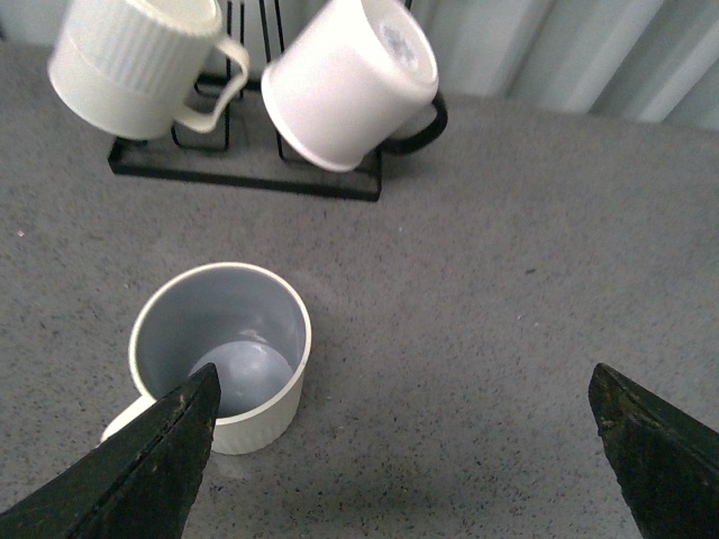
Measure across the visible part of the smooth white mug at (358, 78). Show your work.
Actual size: about 11.6 cm
Edges: (267, 107), (433, 56)
Size in the image = sqrt((433 - 267)^2 + (107 - 56)^2) = 174 px
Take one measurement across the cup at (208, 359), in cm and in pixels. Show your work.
Actual size: about 7.9 cm
Edges: (130, 343), (302, 379)
Size in the image = sqrt((302 - 130)^2 + (379 - 343)^2) = 176 px
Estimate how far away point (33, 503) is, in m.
0.061
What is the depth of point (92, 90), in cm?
27.6
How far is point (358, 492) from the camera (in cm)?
26.7
